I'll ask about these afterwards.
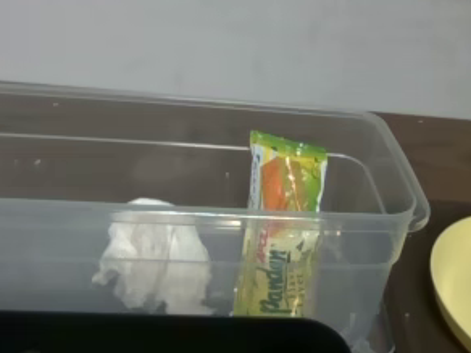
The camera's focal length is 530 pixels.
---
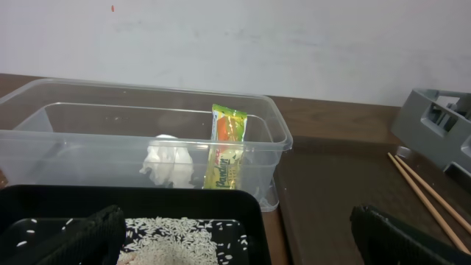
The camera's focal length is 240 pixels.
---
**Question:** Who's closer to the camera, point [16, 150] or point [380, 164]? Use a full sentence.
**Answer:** Of point [16, 150] and point [380, 164], nearest the camera position is point [16, 150].

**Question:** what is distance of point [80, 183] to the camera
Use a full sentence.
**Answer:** The estimated depth of point [80, 183] from the camera is 25.8 cm.

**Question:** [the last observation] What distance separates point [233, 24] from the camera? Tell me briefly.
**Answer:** Point [233, 24] lies at roughly 52.0 cm from the camera.

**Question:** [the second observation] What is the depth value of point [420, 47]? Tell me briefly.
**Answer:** The depth at point [420, 47] is 57.6 cm.

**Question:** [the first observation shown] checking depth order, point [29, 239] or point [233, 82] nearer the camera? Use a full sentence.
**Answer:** Between point [233, 82] and point [29, 239], the nearer to the camera turns out to be point [29, 239].

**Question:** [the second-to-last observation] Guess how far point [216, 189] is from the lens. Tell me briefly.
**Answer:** The photo places point [216, 189] at a depth of 37.9 cm.

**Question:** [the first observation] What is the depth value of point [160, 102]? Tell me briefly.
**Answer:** From the lens, point [160, 102] is about 34.9 cm away.

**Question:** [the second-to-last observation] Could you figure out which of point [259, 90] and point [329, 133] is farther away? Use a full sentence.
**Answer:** Depth comparison of point [259, 90] and point [329, 133]: the farther is point [259, 90].

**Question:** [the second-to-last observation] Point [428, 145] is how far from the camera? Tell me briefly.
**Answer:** The distance from the camera to point [428, 145] is 53.9 cm.

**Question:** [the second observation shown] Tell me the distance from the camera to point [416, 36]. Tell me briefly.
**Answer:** The z-distance from the camera to point [416, 36] is 56.2 cm.

